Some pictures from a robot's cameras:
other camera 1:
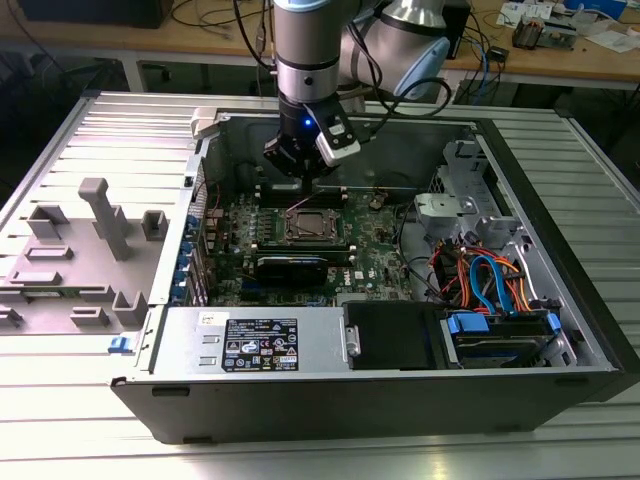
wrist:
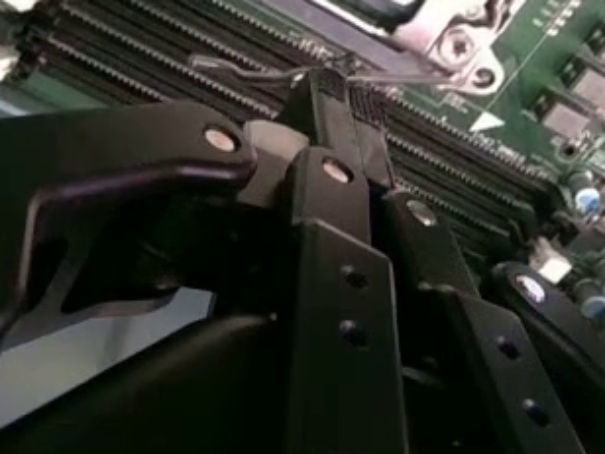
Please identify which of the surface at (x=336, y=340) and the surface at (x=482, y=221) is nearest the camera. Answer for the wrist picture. Between the surface at (x=336, y=340) and the surface at (x=482, y=221), the one more in the foreground is the surface at (x=336, y=340).
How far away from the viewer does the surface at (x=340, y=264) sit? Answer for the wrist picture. The camera's distance to the surface at (x=340, y=264) comes out to 9.7 cm.
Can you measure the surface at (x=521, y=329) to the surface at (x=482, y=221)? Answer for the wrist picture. The real-world distance between the surface at (x=521, y=329) and the surface at (x=482, y=221) is approximately 11.2 cm.
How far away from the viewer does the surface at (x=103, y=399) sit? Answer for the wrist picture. The range from the camera to the surface at (x=103, y=399) is 7.4 cm.
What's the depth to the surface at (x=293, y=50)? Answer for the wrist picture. The estimated depth of the surface at (x=293, y=50) from the camera is 18.7 cm.
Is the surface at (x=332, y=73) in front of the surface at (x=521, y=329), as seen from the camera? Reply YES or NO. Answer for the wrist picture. NO
